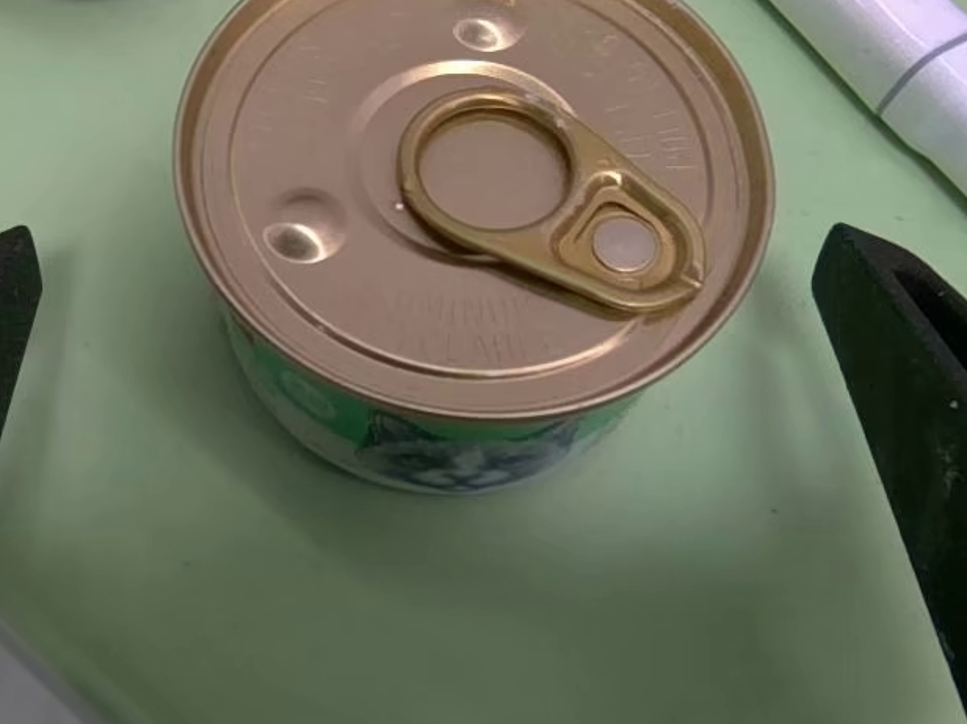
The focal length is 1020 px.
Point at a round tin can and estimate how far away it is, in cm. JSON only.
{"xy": [477, 160], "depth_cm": 11.5}
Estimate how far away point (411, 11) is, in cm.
12.3
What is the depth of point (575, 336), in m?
0.105
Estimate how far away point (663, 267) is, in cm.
10.9
